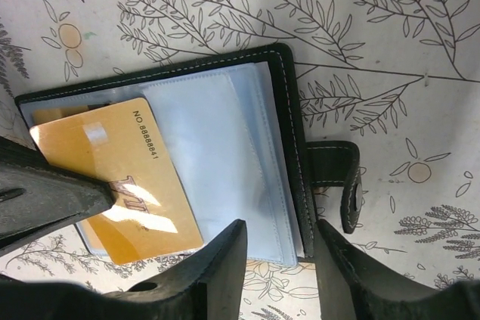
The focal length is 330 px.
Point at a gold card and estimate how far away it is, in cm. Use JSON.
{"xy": [100, 143], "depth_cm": 15.5}
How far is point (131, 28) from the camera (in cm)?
14.4
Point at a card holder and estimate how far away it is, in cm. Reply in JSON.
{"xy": [255, 71], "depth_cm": 12.7}
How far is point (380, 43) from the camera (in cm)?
12.0
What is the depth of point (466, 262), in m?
0.148
